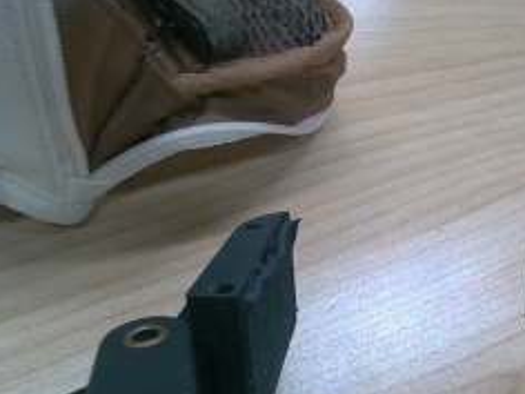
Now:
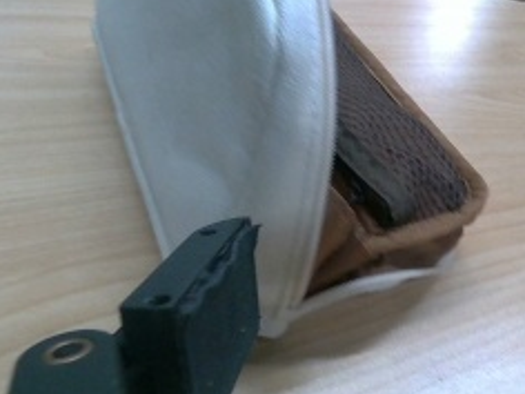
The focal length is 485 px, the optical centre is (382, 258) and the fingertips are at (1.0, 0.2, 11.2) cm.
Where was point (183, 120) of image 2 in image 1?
out of view
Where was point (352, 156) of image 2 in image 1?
out of view
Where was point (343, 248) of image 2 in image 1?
[135, 82]
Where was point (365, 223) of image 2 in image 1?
[181, 60]
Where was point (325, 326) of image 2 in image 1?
[152, 210]
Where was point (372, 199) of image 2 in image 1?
[182, 21]
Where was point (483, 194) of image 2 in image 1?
[347, 26]
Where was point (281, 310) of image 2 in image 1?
[59, 178]
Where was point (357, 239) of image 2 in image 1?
[154, 69]
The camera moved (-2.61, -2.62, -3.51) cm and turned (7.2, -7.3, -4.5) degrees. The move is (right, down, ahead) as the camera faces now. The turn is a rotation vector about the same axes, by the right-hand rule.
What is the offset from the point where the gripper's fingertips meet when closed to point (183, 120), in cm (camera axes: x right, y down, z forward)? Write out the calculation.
In image 1: out of view, so can't triangulate
Depth by eye ≈ 15.6 cm
Right of the camera = (x - centre x) * depth / focal length = (183 - 382) * 15.6 / 485 = -6.4 cm
Down from the camera = (y - centre y) * depth / focal length = (120 - 258) * 15.6 / 485 = -4.4 cm
Offset = (right, down, depth) - fingertips = (-6.4, -4.4, 15.6) - (1.0, 0.2, 11.2) = (-7.4, -4.6, 4.4) cm
Between the fingers? no
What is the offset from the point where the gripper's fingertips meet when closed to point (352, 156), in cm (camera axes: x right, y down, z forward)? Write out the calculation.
In image 1: out of view, so can't triangulate
Depth by eye ≈ 17.2 cm
Right of the camera = (x - centre x) * depth / focal length = (352 - 382) * 17.2 / 485 = -1.1 cm
Down from the camera = (y - centre y) * depth / focal length = (156 - 258) * 17.2 / 485 = -3.6 cm
Offset = (right, down, depth) - fingertips = (-1.1, -3.6, 17.2) - (1.0, 0.2, 11.2) = (-2.1, -3.8, 6.0) cm
Between the fingers? no
